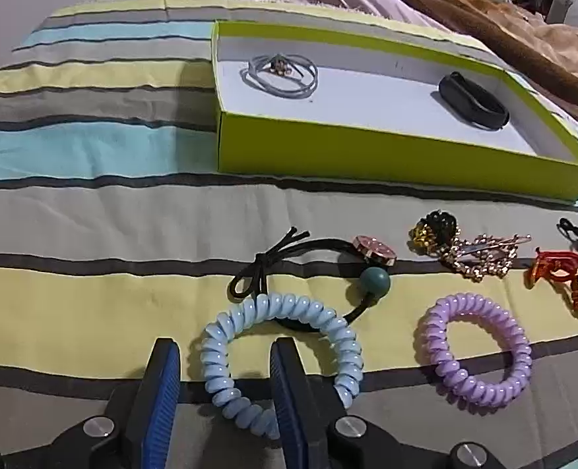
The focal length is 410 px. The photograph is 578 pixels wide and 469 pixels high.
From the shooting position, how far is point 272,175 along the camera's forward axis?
0.672ft

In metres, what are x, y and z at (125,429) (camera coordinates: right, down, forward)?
(-0.033, 0.041, 0.072)

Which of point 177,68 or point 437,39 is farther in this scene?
point 437,39

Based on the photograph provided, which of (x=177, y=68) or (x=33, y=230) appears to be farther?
(x=177, y=68)

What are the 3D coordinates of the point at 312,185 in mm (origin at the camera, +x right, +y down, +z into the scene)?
(12, -25, 206)

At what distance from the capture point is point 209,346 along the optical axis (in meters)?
0.127

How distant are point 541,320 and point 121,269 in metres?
0.198

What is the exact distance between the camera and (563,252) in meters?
0.191

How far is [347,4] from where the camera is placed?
641 mm

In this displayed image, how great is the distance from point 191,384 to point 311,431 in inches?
2.36

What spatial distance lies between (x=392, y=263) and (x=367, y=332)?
35 mm

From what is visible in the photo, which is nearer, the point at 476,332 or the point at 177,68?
the point at 476,332

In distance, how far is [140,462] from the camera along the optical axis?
0.066 metres

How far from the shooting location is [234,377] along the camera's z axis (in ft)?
0.426

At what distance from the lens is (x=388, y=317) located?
0.159 metres

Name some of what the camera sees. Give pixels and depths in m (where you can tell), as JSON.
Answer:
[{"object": "lime-green box", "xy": [379, 153], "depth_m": 0.202}, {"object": "grey hair tie", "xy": [281, 72]}, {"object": "teal bead", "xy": [375, 282], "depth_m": 0.161}, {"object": "light blue spiral hair tie", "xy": [346, 350]}, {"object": "purple spiral tie", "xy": [476, 352]}, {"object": "black band", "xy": [474, 101]}]

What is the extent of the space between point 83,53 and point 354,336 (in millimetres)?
306

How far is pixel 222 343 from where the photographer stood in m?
0.130
